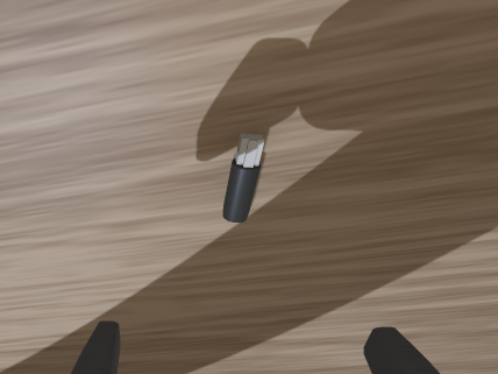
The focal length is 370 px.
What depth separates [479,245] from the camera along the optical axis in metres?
0.276

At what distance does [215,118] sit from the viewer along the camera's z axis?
199 mm

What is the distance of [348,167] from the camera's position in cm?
22.8

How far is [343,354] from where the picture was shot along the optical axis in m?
0.330

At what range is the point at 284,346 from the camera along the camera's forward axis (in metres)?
0.315

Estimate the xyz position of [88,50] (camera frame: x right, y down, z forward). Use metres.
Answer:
(-0.077, -0.064, 0.170)

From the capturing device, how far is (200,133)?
202mm

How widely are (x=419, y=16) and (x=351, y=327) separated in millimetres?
217

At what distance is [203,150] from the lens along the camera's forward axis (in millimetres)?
207

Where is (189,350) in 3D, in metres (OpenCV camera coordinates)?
(-0.053, 0.139, 0.304)

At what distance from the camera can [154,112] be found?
19.1 centimetres
